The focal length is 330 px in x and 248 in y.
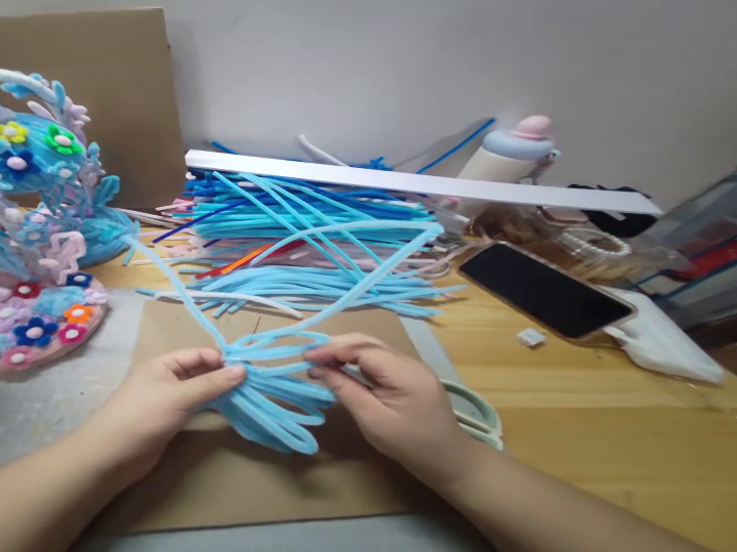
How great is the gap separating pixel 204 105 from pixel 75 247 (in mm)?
319

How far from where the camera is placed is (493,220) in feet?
2.29

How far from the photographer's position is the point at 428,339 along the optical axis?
434mm

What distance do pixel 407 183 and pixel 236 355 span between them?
1.315 ft

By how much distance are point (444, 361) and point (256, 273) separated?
23.6 cm

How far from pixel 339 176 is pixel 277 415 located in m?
0.40

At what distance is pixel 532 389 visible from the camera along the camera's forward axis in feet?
1.44

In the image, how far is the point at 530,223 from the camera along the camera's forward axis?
64.1cm

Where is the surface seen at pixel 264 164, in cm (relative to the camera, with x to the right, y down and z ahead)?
(-14.0, -21.5, 44.0)

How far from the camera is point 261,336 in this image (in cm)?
25.1

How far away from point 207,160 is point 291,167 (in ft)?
0.40

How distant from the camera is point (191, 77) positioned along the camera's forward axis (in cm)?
34.2

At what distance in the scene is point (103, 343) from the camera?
0.27 meters

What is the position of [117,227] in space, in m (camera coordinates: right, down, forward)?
(-0.322, -0.083, 0.346)

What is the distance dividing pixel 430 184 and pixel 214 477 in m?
0.51

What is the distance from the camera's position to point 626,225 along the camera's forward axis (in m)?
0.61

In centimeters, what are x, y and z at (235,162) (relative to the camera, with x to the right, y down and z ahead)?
(-17.5, -21.2, 41.3)

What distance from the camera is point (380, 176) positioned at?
19.88 inches
